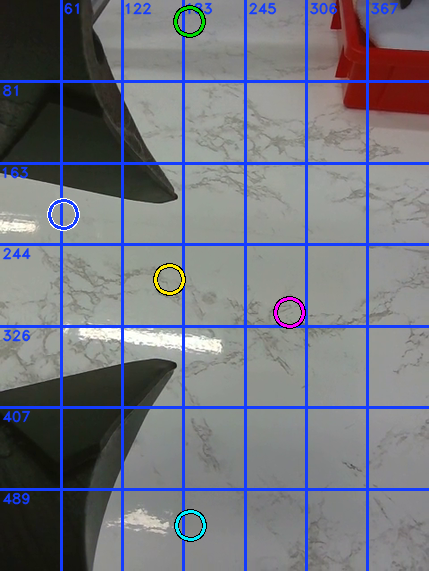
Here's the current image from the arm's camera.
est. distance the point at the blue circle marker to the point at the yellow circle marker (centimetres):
14.7
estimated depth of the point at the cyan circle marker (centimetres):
23.3
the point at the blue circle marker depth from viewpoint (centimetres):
37.8
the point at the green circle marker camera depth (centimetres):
60.3
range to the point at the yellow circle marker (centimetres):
33.2
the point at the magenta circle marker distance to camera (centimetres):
31.3
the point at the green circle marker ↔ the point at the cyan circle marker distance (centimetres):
72.2
